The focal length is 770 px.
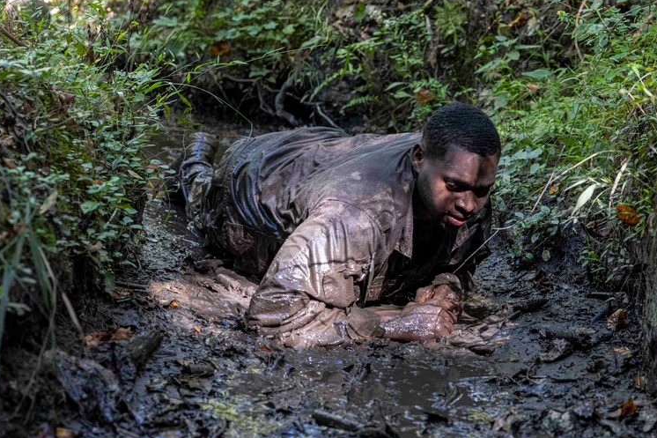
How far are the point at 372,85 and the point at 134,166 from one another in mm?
3814

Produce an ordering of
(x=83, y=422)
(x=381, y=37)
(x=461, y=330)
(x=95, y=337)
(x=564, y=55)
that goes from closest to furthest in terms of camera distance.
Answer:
1. (x=83, y=422)
2. (x=95, y=337)
3. (x=461, y=330)
4. (x=564, y=55)
5. (x=381, y=37)

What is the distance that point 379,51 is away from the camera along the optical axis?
774 cm

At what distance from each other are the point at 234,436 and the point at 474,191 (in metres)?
1.90

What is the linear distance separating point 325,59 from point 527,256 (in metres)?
3.60

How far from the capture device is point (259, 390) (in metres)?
3.49

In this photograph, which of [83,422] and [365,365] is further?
[365,365]

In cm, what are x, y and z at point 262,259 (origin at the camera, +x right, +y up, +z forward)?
(-43, -26, 496)

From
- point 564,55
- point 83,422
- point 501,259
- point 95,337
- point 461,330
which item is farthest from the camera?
point 564,55

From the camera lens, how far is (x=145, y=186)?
447 centimetres

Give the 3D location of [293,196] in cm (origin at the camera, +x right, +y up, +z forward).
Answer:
(-21, 14, 473)

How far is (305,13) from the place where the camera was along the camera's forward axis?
27.1 feet

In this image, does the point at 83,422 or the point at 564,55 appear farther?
the point at 564,55

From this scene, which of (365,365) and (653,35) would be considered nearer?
(365,365)

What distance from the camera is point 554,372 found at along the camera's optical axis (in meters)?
3.78

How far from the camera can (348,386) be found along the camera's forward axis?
362cm

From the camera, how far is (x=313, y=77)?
26.0ft

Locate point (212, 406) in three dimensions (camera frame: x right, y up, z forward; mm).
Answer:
(-493, -797, 3311)

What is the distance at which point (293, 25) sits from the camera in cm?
813

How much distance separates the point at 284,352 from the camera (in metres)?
3.91

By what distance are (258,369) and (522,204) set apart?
2.64m

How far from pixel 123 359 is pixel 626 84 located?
337 cm

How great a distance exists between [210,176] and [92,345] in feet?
8.67
